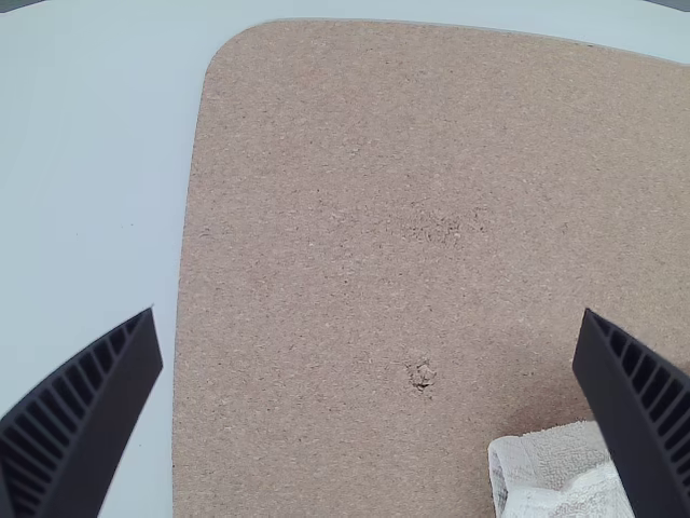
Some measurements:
[request] The spot at (367, 221) — depth?
(A) 28.8 centimeters
(B) 10.7 centimeters
(C) 47.3 centimeters
(D) 17.5 centimeters
[reply] A
[request] What's the z-distance of the spot at (88, 241) from the camera?
(A) 28.8 centimeters
(B) 59.4 centimeters
(C) 13.9 centimeters
(D) 122.6 centimeters
[reply] A
[request] Checking: how far is the spot at (67, 217) from my camera right now?
(A) 13.7 centimeters
(B) 61.1 centimeters
(C) 29.0 centimeters
[reply] C
